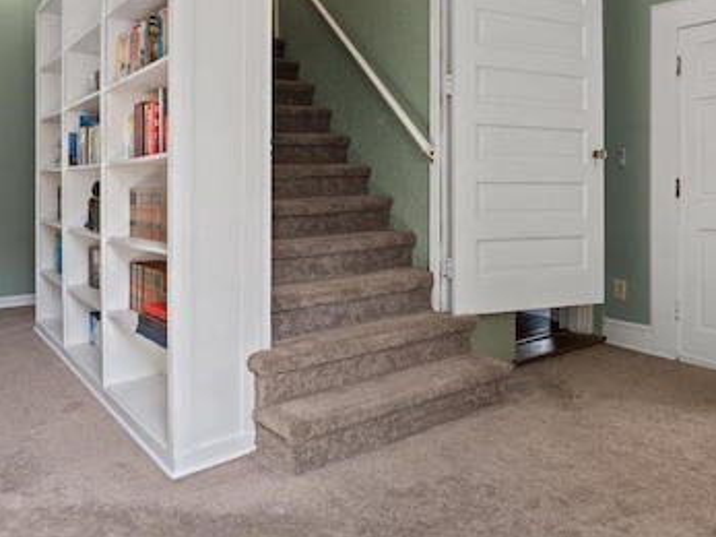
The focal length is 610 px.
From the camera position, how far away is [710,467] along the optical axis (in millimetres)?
2211

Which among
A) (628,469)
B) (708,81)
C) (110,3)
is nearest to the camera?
(628,469)

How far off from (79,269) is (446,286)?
215 cm

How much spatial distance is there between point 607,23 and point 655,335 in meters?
1.88

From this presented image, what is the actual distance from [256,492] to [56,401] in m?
1.34

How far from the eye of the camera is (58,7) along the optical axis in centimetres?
364

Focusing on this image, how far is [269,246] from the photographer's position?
2340mm

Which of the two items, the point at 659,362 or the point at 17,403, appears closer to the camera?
the point at 17,403

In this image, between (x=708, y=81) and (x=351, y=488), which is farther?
(x=708, y=81)

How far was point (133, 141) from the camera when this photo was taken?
263 centimetres

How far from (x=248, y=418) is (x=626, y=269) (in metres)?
2.49

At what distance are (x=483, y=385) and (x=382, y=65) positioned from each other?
1781 millimetres

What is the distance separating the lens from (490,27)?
2.84 meters

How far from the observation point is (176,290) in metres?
2.12

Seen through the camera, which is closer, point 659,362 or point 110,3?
point 110,3

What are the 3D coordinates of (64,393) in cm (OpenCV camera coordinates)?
(-139, 58, 298)

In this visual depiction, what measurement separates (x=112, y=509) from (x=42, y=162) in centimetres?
273

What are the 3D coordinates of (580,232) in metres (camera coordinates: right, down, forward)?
(1.18, -0.20, 3.22)

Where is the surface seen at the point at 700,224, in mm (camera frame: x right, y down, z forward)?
(1855, -251, 3288)

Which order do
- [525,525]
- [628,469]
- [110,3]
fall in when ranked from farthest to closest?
[110,3] > [628,469] > [525,525]

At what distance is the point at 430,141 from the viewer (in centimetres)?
295

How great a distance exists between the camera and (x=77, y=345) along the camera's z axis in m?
3.56

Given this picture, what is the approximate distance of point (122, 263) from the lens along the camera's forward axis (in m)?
2.88
